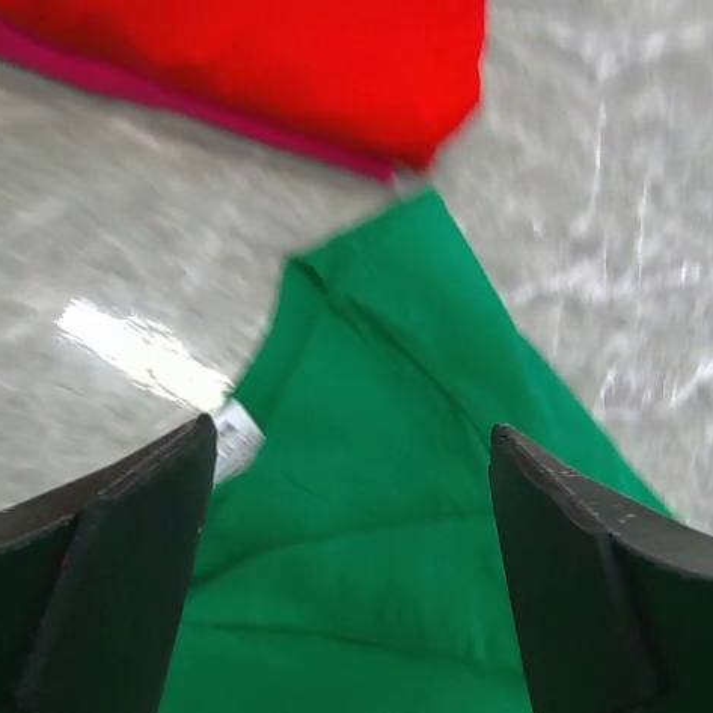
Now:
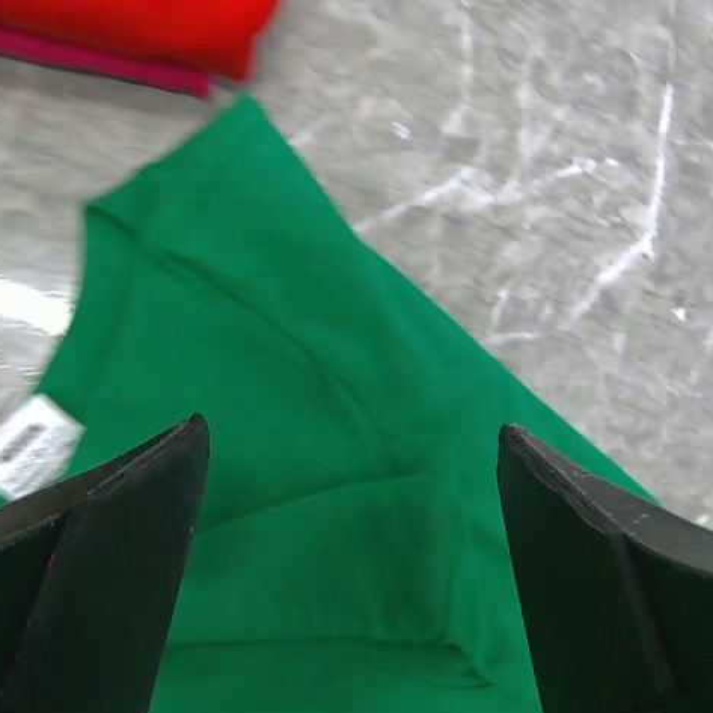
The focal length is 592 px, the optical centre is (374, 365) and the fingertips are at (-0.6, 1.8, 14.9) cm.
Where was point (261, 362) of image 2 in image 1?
[408, 403]
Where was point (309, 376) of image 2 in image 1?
[447, 419]
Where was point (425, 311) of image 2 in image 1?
[549, 379]
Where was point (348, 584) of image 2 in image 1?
[458, 605]
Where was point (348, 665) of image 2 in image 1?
[446, 683]
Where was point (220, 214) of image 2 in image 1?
[399, 277]
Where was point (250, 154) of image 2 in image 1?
[429, 233]
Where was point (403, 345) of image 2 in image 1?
[531, 404]
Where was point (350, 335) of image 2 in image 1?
[488, 389]
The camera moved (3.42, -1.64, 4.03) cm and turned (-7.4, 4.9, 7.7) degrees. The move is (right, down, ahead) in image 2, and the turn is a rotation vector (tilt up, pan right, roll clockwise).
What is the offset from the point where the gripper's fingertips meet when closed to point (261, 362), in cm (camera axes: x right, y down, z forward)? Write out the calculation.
In image 1: (408, 403)
Lens distortion: small
With the camera's turn undone = (408, 403) rotated by (7.4, -4.9, -7.7) degrees = (357, 325)
Shift in x = 357 − 261 = 96 px
Pixels from centre = 357 − 374 = -17 px
Depth = (focal length × move right − pixels from centre × move ahead) / shift = (592 × 3.42 − (-17) × 4.03) / 96 = (2024.64 − (-68.51)) / 96 = 2093.15 / 96 = 21.8 cm
Right of the camera = (x − centre x) × depth / focal length = (261 − 374) × 21.8 / 592 = -4.2 cm
Down from the camera = (y − centre y) × depth / focal length = (362 − 365) × 21.8 / 592 = -0.1 cm
Offset = (right, down, depth) − fingertips = (-4.2, -0.1, 21.8) − (-0.6, 1.8, 14.9) = (-3.6, -1.9, 6.9) cm
Between the fingers? no
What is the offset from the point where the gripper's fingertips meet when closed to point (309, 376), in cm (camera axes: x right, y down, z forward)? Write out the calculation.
In image 1: (447, 419)
Lens distortion: small
With the camera's turn undone = (447, 419) rotated by (7.4, -4.9, -7.7) degrees = (397, 336)
Shift in x = 397 − 309 = 88 px
Pixels from centre = 397 − 374 = 23 px
Depth = (focal length × move right − pixels from centre × move ahead) / shift = (592 × 3.42 − 23 × 4.03) / 88 = (2024.64 − 92.69) / 88 = 1931.95 / 88 = 22.0 cm
Right of the camera = (x − centre x) × depth / focal length = (309 − 374) × 22.0 / 592 = -2.4 cm
Down from the camera = (y − centre y) × depth / focal length = (376 − 365) × 22.0 / 592 = 0.4 cm
Offset = (right, down, depth) − fingertips = (-2.4, 0.4, 22.0) − (-0.6, 1.8, 14.9) = (-1.8, -1.4, 7.1) cm
Between the fingers? no
